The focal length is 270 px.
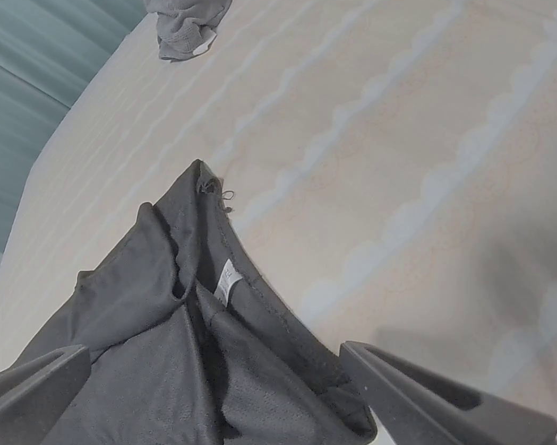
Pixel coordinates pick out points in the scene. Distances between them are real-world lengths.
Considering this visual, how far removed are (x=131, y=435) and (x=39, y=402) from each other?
12.9 centimetres

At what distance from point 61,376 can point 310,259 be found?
0.128 metres

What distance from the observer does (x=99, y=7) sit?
0.931m

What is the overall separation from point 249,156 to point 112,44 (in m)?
1.499

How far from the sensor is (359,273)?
139 millimetres

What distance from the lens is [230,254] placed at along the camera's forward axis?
17.8 cm

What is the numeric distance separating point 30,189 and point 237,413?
1.217 metres

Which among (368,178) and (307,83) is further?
(307,83)

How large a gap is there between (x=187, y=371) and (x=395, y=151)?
0.556 feet

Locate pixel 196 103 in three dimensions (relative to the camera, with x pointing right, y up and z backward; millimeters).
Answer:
(-89, 138, -290)

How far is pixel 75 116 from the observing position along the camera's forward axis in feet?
2.524

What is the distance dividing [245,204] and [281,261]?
0.175 ft

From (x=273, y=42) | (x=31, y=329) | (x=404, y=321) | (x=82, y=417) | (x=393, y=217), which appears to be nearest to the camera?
(x=404, y=321)

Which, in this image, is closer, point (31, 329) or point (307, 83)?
point (307, 83)

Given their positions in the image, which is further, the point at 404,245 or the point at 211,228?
the point at 211,228

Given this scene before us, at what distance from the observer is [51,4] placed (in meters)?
0.786

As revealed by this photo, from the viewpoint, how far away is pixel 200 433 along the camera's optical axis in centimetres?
11.5

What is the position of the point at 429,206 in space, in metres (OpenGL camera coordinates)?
(0.075, 0.007, -0.134)

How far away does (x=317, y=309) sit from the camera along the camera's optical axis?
0.466 feet

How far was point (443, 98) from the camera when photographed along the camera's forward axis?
14.8cm

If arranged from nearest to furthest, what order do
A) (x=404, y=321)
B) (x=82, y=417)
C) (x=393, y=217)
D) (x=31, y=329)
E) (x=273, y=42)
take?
(x=404, y=321), (x=393, y=217), (x=82, y=417), (x=273, y=42), (x=31, y=329)

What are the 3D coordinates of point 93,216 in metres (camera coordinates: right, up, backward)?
(-0.258, 0.007, -0.328)

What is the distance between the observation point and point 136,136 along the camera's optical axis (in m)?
0.347
